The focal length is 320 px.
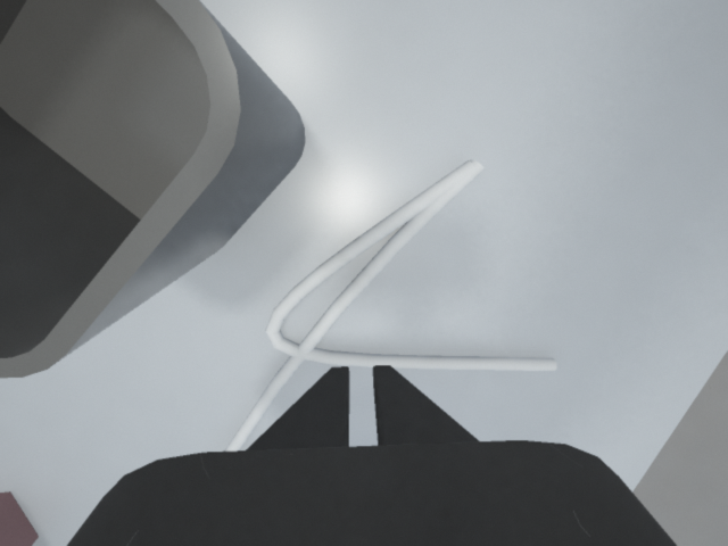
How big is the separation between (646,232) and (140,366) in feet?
0.747

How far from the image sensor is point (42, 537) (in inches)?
6.90

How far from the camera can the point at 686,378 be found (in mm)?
163

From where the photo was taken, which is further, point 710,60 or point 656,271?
point 656,271

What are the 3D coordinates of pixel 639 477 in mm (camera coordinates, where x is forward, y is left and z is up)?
(184, -157, -117)

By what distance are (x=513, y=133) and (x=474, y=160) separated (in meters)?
0.019

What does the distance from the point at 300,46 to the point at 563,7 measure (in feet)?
0.294

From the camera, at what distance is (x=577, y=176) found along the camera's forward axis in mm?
128

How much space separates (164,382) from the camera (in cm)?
14.8

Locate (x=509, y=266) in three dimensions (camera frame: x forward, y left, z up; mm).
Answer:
(138, -62, 3)

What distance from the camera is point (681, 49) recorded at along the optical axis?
0.115 meters

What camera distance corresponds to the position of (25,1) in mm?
99

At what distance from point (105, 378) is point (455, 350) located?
0.524 feet

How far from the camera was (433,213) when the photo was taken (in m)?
0.123

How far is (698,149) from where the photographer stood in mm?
127

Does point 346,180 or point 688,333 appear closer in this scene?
point 346,180

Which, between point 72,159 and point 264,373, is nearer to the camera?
point 72,159

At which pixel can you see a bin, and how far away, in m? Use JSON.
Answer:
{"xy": [112, 156], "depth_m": 0.114}
